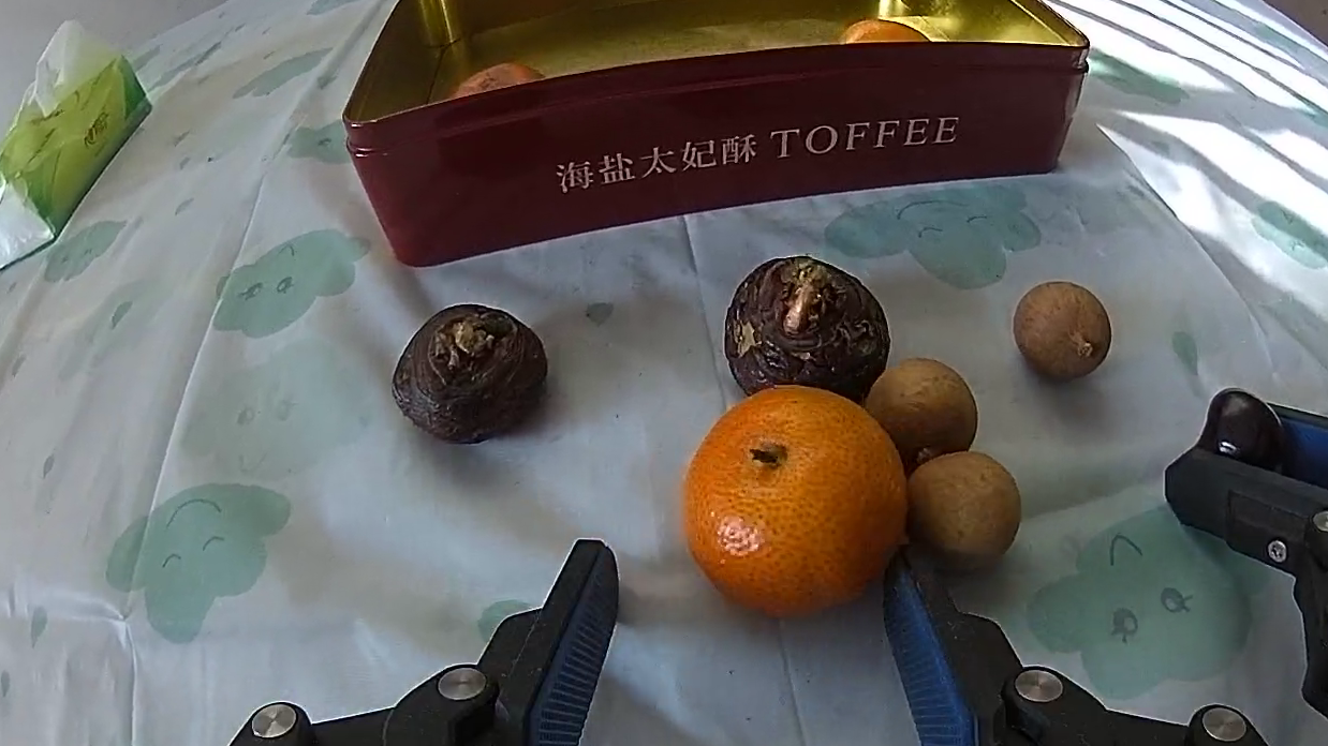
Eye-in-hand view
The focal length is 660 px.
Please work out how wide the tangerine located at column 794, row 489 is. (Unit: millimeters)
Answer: About 38 millimeters.
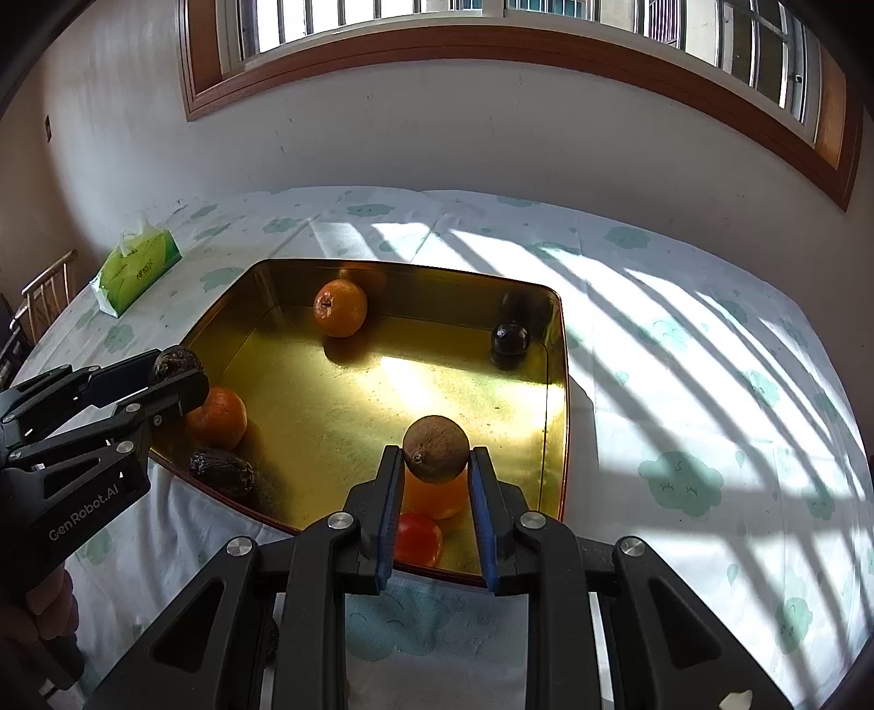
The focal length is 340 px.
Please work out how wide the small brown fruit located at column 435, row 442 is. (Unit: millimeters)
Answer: About 23 millimeters.
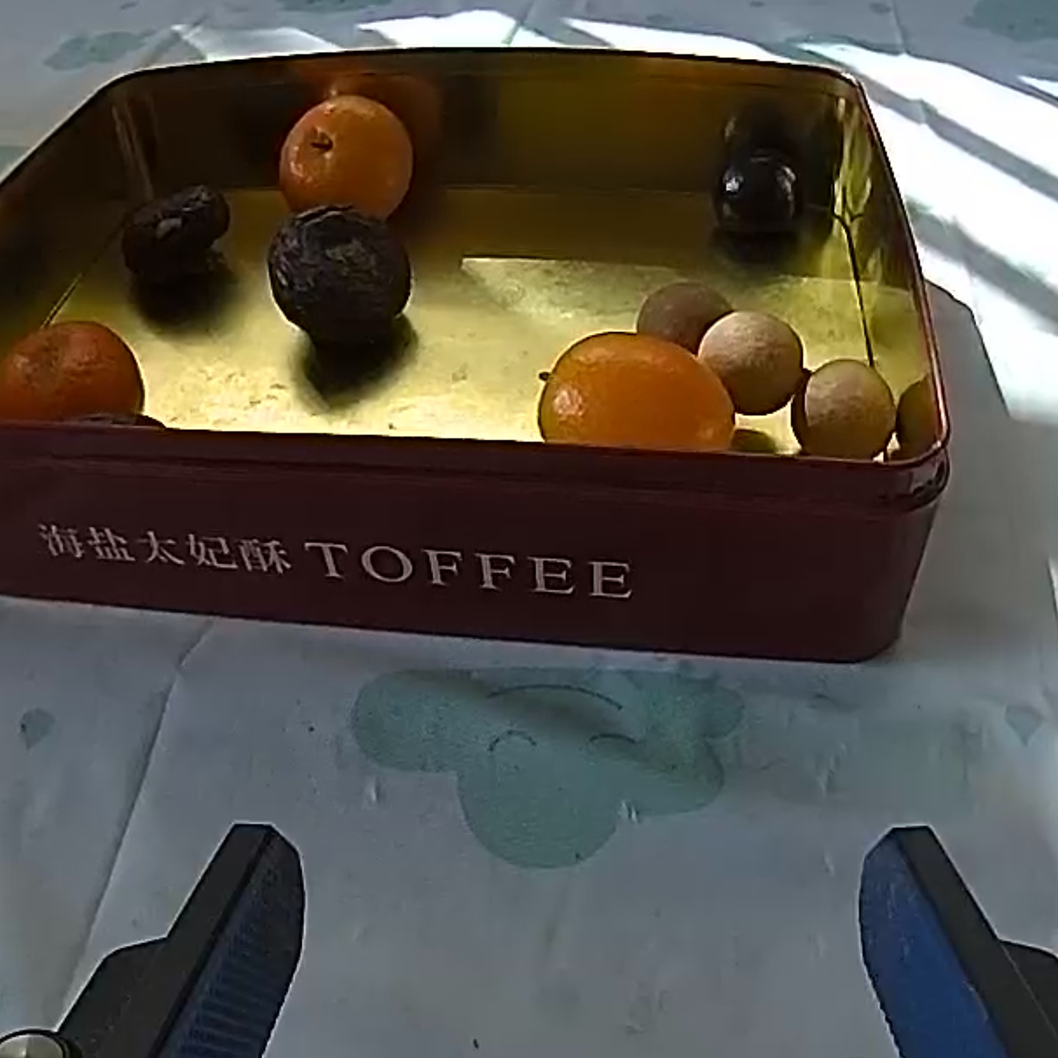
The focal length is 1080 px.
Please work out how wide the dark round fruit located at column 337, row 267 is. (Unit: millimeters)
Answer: About 37 millimeters.
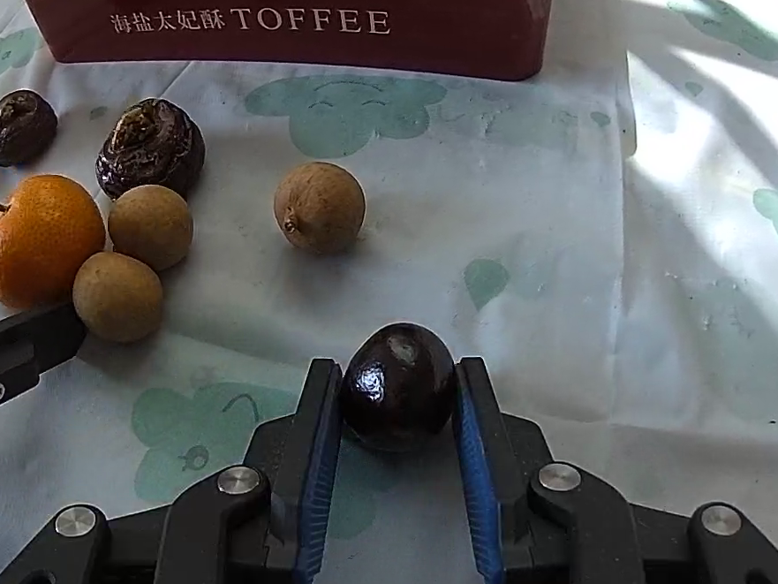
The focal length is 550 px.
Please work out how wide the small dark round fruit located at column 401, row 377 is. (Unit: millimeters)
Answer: About 27 millimeters.
